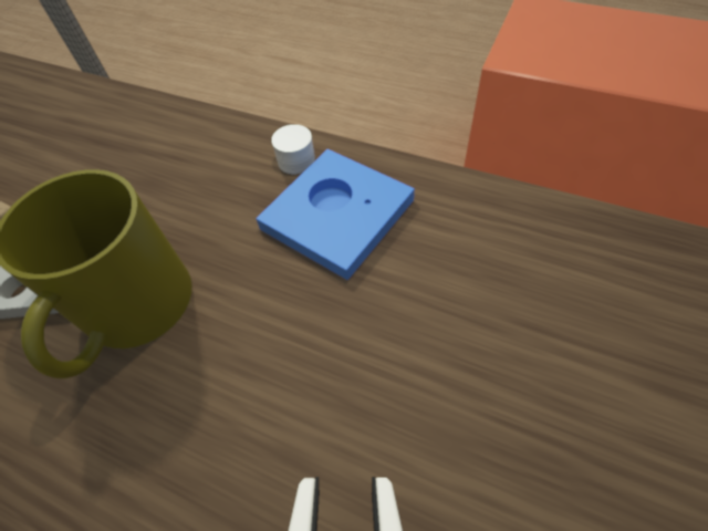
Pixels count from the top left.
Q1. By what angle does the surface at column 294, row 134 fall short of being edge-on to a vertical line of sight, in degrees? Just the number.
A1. 90

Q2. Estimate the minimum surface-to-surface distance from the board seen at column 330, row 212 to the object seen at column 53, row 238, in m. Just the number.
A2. 0.063

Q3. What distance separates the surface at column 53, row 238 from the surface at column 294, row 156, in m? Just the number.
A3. 0.182

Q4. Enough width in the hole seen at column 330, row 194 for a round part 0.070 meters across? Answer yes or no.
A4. no

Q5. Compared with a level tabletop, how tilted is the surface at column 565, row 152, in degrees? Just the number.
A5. 90

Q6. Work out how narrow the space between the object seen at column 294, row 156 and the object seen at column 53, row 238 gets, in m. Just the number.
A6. 0.116

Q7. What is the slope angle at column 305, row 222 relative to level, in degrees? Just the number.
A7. 0

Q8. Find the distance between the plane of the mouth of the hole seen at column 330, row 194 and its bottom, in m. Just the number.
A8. 0.011

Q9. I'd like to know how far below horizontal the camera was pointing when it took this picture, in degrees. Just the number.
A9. 56

